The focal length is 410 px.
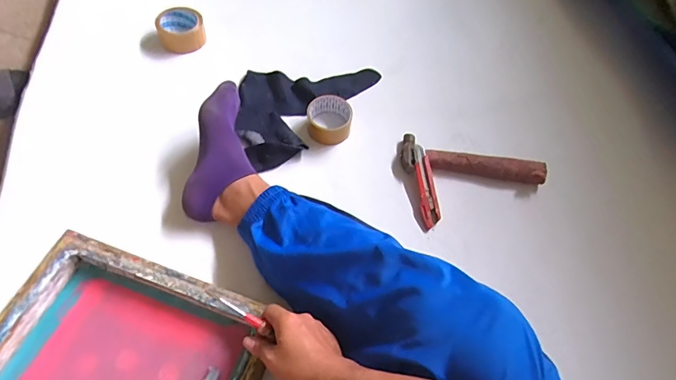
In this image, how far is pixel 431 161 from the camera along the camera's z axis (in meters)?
0.724

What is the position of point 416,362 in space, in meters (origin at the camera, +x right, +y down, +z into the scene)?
(0.085, 0.187, 0.449)

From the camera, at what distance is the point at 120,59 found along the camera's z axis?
82.4 cm

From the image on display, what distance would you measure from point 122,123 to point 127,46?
191mm

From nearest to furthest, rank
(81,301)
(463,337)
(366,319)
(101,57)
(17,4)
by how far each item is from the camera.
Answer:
(463,337)
(366,319)
(81,301)
(101,57)
(17,4)

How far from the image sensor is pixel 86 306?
60.6 centimetres

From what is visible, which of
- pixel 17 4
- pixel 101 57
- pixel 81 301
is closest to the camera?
pixel 81 301

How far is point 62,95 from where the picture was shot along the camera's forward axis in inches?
29.79

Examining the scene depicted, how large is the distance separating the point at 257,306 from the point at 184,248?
161 mm

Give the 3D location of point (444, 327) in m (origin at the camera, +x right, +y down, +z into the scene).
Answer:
(0.118, 0.152, 0.457)

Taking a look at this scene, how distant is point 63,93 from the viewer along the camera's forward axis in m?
0.759

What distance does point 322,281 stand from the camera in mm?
549

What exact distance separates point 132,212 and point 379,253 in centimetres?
42.4

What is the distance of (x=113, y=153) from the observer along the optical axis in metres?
0.735

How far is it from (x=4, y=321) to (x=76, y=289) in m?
0.091

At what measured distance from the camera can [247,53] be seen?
2.942 ft

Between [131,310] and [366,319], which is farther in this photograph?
[131,310]

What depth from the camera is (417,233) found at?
2.285ft

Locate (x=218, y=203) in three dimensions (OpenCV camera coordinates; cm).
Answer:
(-18.8, 2.1, 65.1)

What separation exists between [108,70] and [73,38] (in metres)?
0.113

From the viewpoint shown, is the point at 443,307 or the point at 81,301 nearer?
the point at 443,307

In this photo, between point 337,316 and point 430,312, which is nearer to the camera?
point 430,312

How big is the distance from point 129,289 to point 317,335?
1.013 feet
